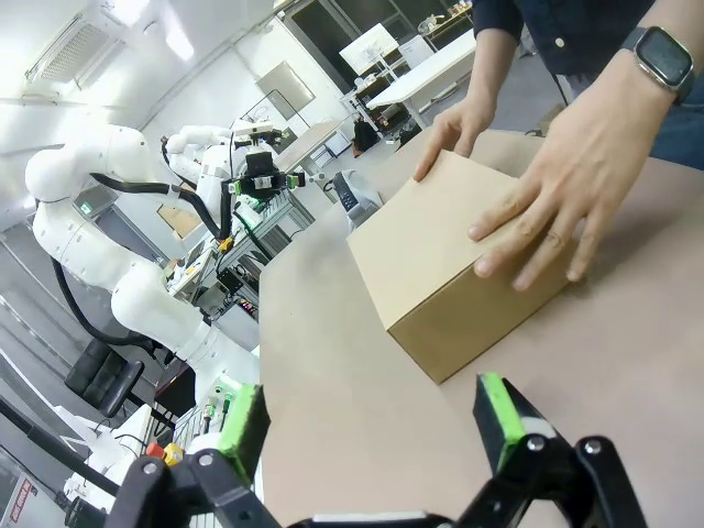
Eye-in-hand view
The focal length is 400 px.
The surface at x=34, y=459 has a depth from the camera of 2.322 meters.
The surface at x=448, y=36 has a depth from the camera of 5.754 meters.
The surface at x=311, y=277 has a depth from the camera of 0.767 meters.
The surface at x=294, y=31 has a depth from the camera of 5.185 meters.
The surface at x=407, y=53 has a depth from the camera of 4.321 meters.
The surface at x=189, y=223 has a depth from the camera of 3.121 meters.
